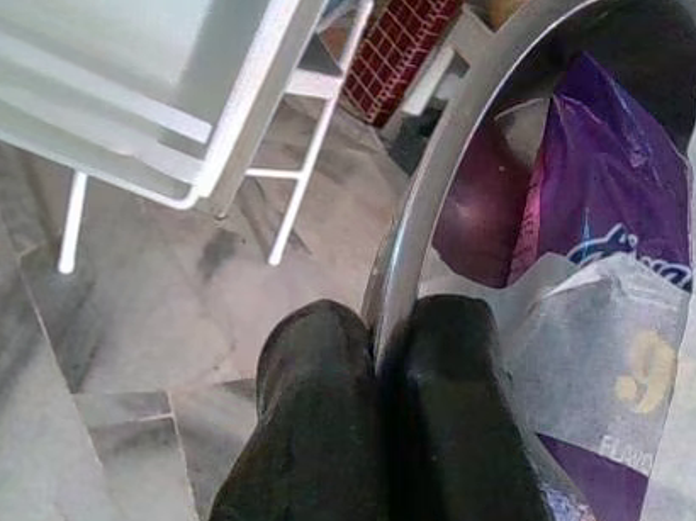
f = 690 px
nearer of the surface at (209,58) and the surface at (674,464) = surface at (674,464)
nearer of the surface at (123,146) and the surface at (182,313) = surface at (123,146)
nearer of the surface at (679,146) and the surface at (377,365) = surface at (377,365)
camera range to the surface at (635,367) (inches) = 5
